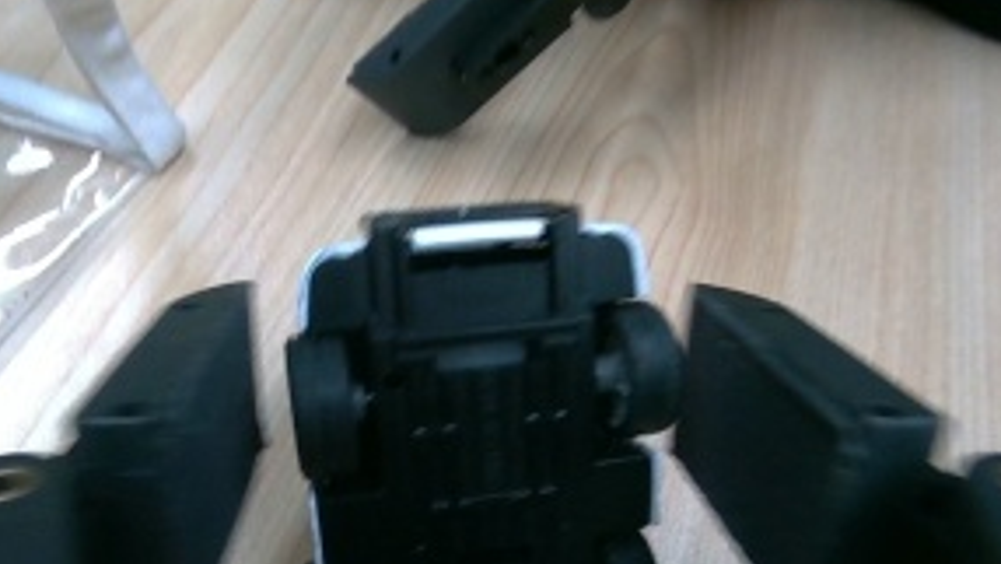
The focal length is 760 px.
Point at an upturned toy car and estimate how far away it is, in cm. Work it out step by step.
Location: (474, 492)
Opposite edges: (309, 484), (648, 461)
Span in pixels = √((648 - 309)² + (484 - 461)²) = 340 px
Real span ≈ 3.8 cm
Distance = focal length × real span / span in pixels = 760 × 3.8 / 340 = 8.5 cm
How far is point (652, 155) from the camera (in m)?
0.18
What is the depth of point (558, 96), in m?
0.19
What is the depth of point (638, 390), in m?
0.08
